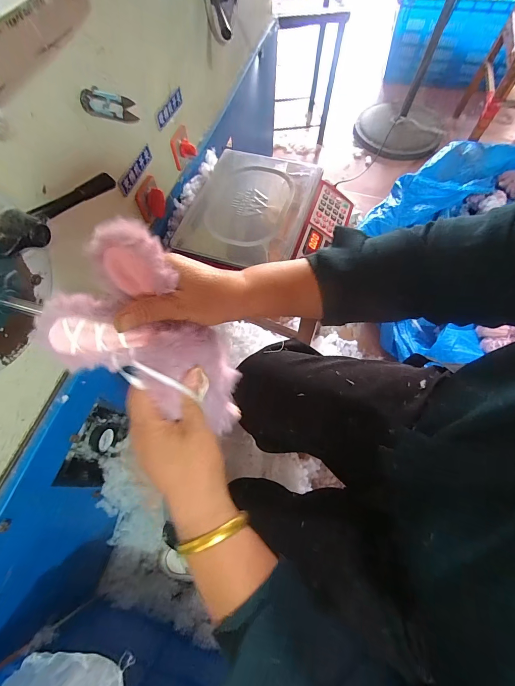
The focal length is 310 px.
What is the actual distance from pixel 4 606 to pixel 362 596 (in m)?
0.543

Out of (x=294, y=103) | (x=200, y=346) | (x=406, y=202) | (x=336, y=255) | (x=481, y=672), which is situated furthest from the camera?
(x=294, y=103)

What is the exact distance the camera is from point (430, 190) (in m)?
1.210

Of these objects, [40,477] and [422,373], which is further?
[40,477]

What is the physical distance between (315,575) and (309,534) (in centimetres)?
4.3

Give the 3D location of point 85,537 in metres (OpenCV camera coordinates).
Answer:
(-0.361, 0.408, 0.650)

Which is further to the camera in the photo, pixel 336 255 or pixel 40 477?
pixel 40 477

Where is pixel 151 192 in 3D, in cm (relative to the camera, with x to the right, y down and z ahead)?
(-18.4, -26.2, 53.9)

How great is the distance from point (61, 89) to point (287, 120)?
5.356 ft

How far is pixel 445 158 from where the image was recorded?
1283 mm

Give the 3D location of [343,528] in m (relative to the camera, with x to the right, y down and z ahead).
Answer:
(0.107, 0.233, 0.388)

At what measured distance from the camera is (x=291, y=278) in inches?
11.67

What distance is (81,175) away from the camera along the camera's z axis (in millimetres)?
435

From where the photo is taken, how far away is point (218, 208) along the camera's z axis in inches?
24.01

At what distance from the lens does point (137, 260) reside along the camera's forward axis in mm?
237

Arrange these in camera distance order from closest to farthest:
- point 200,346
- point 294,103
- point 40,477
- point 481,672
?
point 481,672 → point 200,346 → point 40,477 → point 294,103

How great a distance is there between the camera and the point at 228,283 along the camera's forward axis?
10.92 inches

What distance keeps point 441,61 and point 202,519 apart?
233.6cm

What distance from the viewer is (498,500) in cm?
17.9

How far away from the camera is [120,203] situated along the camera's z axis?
1.679 feet

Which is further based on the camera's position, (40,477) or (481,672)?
(40,477)

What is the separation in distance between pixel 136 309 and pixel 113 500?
531 mm

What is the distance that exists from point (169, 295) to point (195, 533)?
0.190 metres
